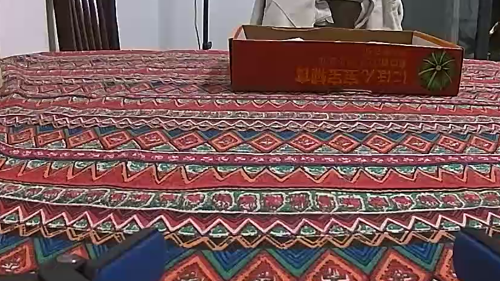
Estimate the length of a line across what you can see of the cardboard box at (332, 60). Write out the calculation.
Real span ≈ 32.0 cm
Opposite edges: (230, 58), (462, 63)
Span in the image = √((462 - 230)² + (63 - 58)²) = 232 px
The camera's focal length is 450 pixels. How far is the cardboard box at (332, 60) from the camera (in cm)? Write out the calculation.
Distance from the camera = focal length · real span / span in the image = 450 · 32.0 / 232 = 62.1 cm
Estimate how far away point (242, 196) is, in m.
0.304
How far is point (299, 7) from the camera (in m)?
1.537
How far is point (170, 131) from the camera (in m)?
0.428
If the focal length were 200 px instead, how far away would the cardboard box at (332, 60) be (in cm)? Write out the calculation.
Distance from the camera = focal length · real span / span in the image = 200 · 32.0 / 232 = 27.6 cm
